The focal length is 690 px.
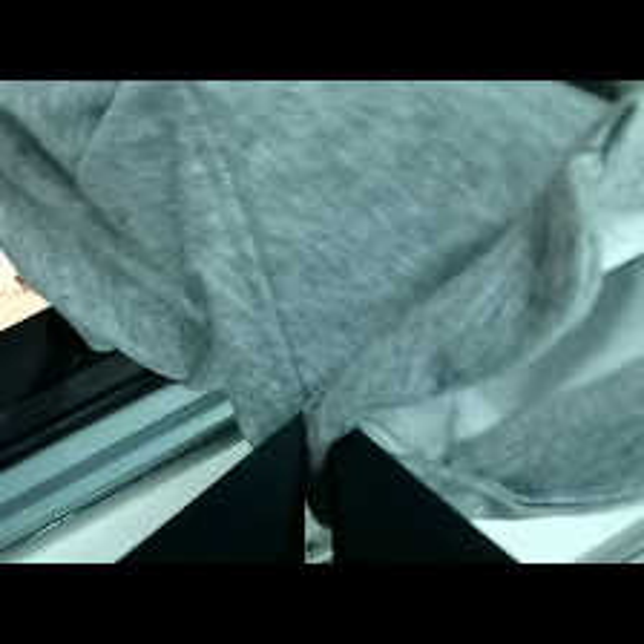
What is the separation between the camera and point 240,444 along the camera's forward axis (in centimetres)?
36.1

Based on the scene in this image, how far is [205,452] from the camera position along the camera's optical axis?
14.04 inches

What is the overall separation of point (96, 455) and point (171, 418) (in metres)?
0.04

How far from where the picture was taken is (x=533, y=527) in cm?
41.5

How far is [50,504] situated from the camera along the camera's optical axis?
1.130ft

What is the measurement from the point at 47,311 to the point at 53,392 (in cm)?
4.0

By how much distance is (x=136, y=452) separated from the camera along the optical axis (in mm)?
347

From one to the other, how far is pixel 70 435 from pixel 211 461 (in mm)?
71

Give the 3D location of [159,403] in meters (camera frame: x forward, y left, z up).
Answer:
(0.343, 0.070, -0.035)

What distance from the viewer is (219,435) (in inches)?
14.02

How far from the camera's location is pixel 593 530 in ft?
1.39

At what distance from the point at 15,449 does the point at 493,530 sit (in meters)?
0.27

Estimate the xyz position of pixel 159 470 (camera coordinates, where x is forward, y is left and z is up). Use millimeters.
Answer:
(353, 72, -70)

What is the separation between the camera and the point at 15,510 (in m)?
0.34

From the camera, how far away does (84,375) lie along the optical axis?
0.33 m

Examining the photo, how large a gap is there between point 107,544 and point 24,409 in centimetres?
8.4

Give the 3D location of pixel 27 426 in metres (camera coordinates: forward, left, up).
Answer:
(0.332, 0.131, -0.045)
